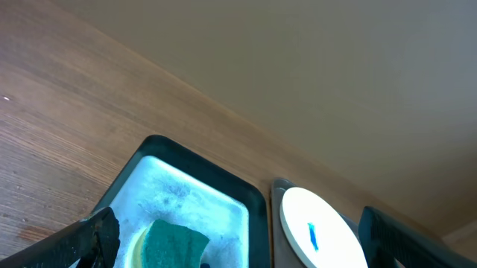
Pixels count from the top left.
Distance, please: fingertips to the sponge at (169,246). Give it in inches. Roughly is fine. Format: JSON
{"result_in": 6}

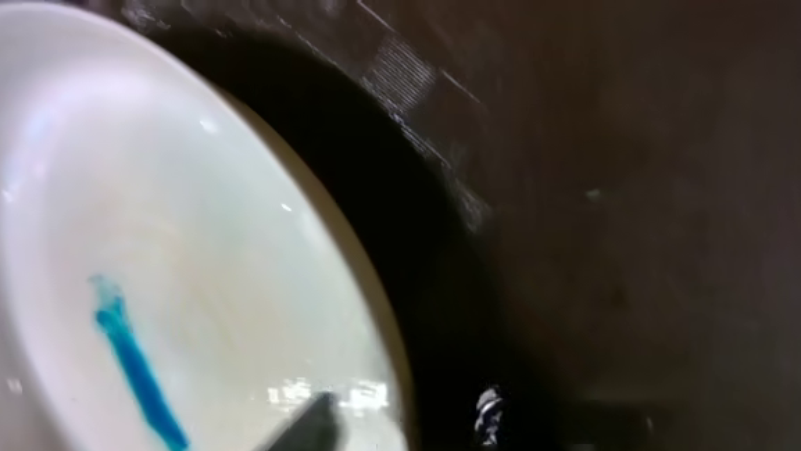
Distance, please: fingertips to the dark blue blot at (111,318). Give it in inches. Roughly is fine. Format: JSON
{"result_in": 4}

